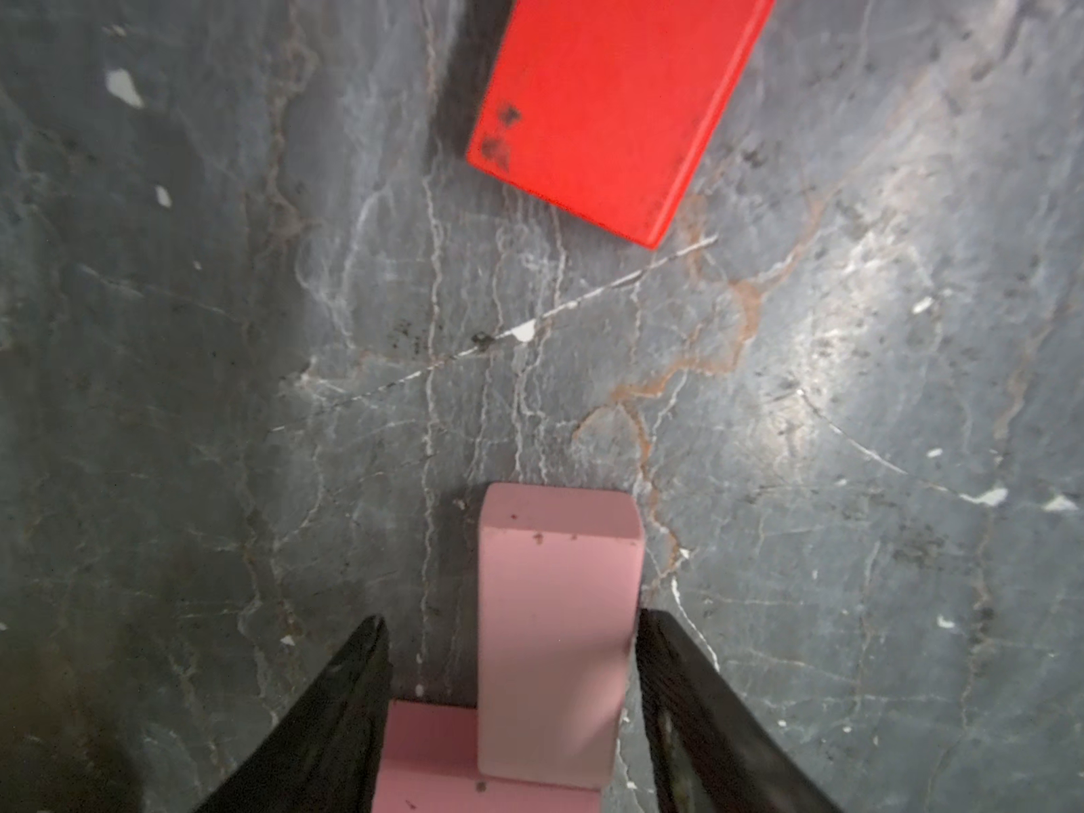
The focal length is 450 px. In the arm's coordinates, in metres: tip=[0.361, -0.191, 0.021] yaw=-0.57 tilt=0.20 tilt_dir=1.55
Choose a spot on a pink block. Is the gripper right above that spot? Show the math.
Pink block: pixel (559, 564)
Spot straight below the gripper: (516, 646)
Error right in the image ≈ 0.009 m
Error up in the image ≈ 0.026 m
Image right, in the arm's axes = (cos(yaw), sin(yaw)) = (cos(-0.57), sin(-0.57)) = (0.842, -0.540)
Image up, in the arm's axes = (-sin(yaw), cos(yaw)) = (0.540, 0.842)
Move = error right × image right + error up × image up = 0.009 × (0.842, -0.540) + 0.026 × (0.540, 0.842) = (0.022, 0.017) m
Target = tip + move = (0.361, -0.191) + (0.022, 0.017) = (0.383, -0.174) m
Length of the move = √(0.022² + 0.017²) = 0.028 m
Lined up (within 0.02 m)? 0.028 ≥ 0.02, so no
